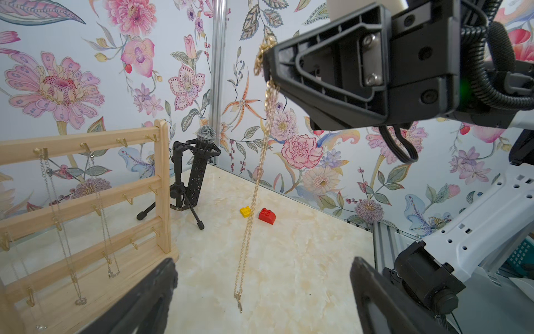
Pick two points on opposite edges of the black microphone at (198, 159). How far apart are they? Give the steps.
True size ≈ 21.4 cm
Edge pixels: (188, 200), (208, 125)
Apparent size = √((208 − 188)² + (200 − 125)²) = 78 px
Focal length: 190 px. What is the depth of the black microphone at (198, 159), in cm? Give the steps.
Distance from the camera = focal length × true size / apparent size = 190 × 21.4 / 78 = 52.1 cm
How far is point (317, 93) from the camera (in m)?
0.091
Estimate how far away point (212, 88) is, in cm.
80.7
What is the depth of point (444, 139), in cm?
52.8
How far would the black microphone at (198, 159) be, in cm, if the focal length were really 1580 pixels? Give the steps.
Distance from the camera = focal length × true size / apparent size = 1580 × 21.4 / 78 = 433.5 cm
